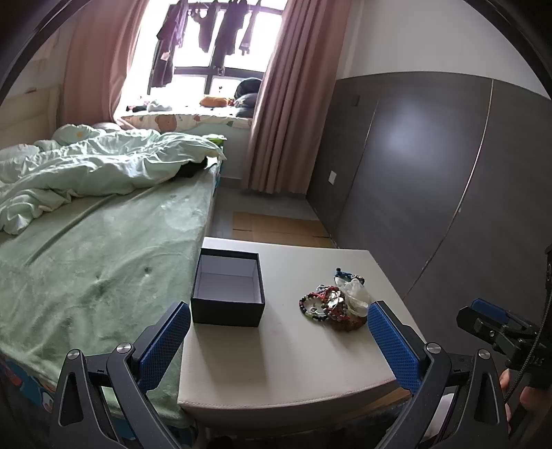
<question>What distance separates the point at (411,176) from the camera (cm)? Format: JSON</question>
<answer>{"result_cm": 74.6}</answer>
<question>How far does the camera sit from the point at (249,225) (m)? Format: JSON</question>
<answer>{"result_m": 1.364}</answer>
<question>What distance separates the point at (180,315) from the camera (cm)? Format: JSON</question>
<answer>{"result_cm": 9.3}</answer>
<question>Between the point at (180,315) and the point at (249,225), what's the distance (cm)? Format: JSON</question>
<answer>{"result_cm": 128.5}</answer>
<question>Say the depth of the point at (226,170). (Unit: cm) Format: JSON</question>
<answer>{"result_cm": 171.5}</answer>
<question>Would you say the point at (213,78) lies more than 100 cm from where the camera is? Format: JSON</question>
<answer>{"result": true}</answer>
